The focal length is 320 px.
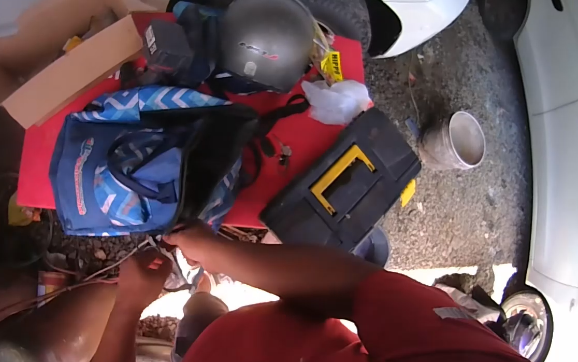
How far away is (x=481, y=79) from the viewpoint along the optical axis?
81.96 inches

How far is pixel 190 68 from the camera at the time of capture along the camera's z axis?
0.628m

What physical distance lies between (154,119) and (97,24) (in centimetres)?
40.7

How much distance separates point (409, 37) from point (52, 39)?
3.928 feet

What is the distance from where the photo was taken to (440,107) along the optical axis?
6.344ft

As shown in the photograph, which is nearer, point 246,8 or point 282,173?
point 246,8

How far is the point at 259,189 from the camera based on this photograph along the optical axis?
0.793 metres

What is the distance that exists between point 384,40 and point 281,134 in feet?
2.333

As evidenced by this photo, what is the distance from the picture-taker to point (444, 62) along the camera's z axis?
202.4 centimetres

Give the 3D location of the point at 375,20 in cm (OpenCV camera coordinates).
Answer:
(37.7, -64.8, 114.9)

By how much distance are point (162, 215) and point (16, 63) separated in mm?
631

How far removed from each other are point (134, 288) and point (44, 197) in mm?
435

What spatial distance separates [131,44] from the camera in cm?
60.7

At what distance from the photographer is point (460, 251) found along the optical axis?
71.45 inches

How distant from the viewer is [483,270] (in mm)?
1845

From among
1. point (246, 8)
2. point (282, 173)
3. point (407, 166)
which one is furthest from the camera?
point (282, 173)

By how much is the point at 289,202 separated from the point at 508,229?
2.144 meters

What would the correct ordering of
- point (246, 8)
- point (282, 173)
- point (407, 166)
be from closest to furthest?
1. point (246, 8)
2. point (407, 166)
3. point (282, 173)

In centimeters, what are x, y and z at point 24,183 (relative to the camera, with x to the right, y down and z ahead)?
(-71.0, -1.2, 64.8)

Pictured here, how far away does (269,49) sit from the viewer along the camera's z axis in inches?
25.40

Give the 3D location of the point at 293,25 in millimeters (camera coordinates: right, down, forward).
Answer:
(24, -348, 656)
